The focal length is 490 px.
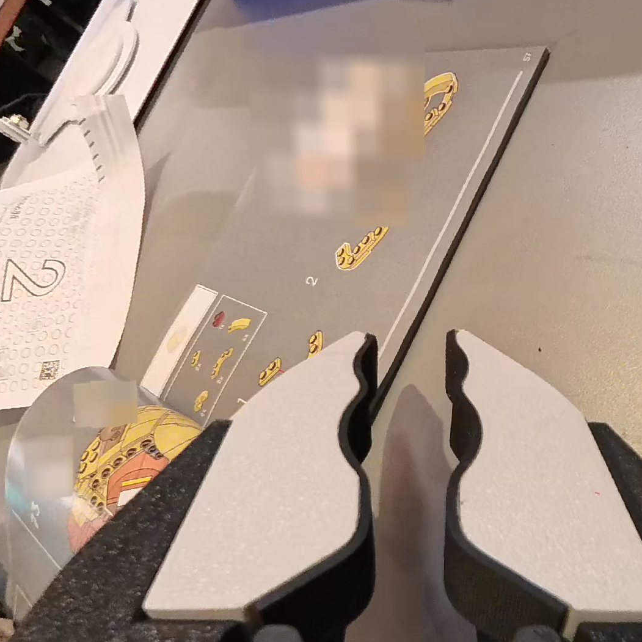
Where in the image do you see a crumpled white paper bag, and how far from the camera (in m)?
(30, 288), 0.338 m

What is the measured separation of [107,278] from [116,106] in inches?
3.62

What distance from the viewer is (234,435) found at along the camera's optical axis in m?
0.093

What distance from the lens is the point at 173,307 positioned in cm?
26.1

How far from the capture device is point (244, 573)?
66 mm

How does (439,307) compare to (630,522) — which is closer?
(630,522)

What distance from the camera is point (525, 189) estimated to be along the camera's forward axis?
16.3cm

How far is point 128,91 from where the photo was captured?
390 millimetres

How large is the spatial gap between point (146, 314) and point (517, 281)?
0.193 meters

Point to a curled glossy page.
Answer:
[93, 459]

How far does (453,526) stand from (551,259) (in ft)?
0.355

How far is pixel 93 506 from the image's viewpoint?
170 mm

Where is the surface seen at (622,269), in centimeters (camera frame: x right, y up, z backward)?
(8.8, 1.5, -13.2)

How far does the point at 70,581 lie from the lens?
0.226ft

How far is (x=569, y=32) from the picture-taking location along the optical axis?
0.584 feet

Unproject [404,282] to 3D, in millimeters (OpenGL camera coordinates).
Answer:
(31, 13, -176)

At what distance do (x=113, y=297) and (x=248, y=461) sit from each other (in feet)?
0.770
